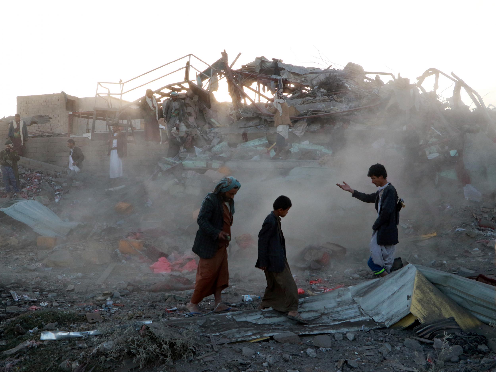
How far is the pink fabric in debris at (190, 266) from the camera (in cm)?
639.8
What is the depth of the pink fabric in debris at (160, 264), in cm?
633.6
